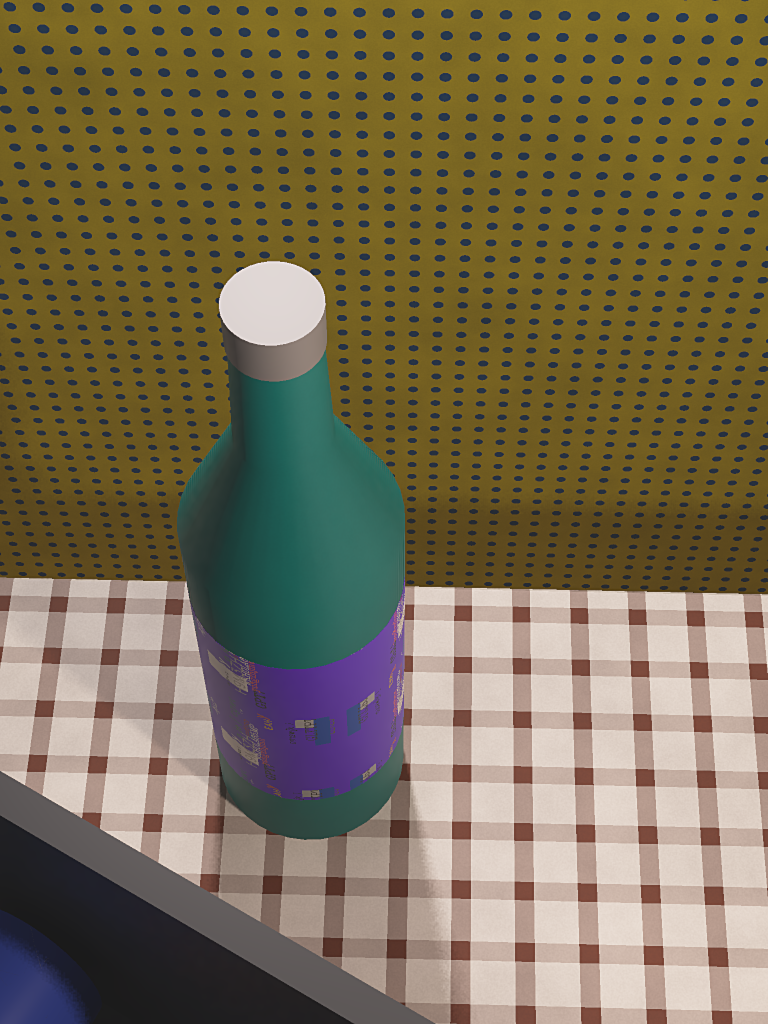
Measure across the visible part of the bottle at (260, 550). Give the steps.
True size ~ 7.3 cm
Endpoints: (181, 550), (404, 550)
Apparent size = 404 - 181 = 223 px
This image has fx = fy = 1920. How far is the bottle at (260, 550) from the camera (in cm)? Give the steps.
Distance = focal length * true size / apparent size = 1920 * 7.3 / 223 = 62.9 cm
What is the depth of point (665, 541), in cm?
135.3
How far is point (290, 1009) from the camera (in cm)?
59.1
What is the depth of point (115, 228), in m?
1.081
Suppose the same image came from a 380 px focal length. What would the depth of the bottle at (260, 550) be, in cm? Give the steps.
Distance = focal length * true size / apparent size = 380 * 7.3 / 223 = 12.4 cm
